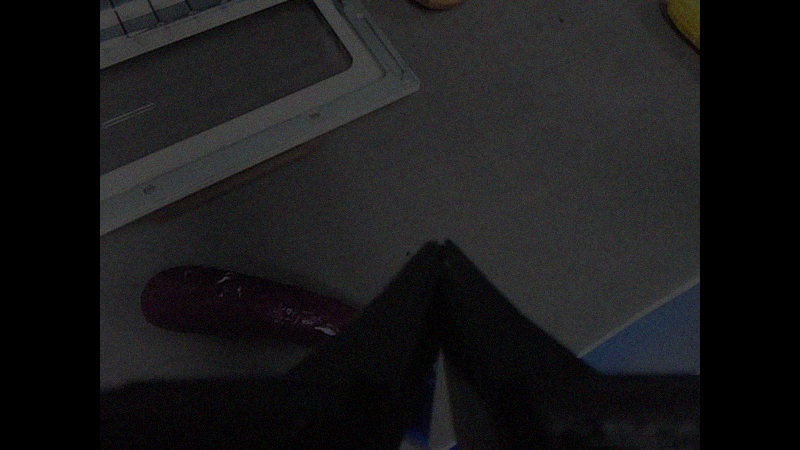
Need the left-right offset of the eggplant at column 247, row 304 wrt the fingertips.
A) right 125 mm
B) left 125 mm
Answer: B
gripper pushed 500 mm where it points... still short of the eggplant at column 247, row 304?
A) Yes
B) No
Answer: B
